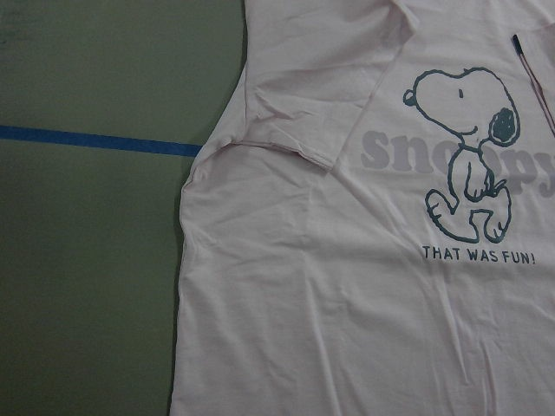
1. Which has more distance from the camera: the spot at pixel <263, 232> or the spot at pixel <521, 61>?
the spot at pixel <521, 61>
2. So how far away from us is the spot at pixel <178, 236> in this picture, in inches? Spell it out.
twelve inches
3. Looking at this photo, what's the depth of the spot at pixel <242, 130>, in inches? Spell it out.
thirteen inches
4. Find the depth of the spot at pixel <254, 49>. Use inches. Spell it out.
fourteen inches
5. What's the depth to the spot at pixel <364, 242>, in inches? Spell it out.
thirteen inches
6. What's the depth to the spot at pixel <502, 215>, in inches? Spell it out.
fourteen inches
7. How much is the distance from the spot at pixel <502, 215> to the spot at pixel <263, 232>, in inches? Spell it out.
nine inches
